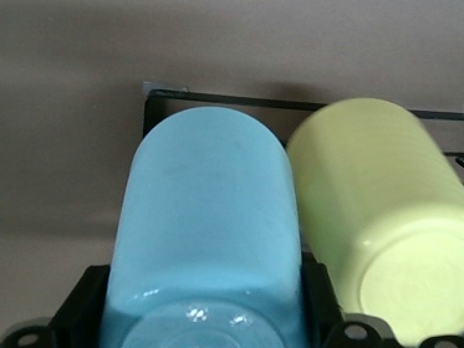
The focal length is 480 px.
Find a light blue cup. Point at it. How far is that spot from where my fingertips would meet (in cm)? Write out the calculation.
Where the fingertips would meet: pixel (207, 285), depth ~ 16.4 cm
Light blue cup: pixel (204, 306), depth ~ 12.1 cm
Ahead = object depth - fingertip depth = 12.1 - 16.4 = -4.3 cm
Right of the fingertips ~ 0.2 cm
Down from the fingertips ~ -1.1 cm
Total distance = sqrt(ahead**2 + right**2 + down**2) = sqrt((-4.3)**2 + 0.2**2 + (-1.1)**2) = 4.4 cm
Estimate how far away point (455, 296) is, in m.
0.172
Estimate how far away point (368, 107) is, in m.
0.217
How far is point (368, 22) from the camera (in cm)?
30.0
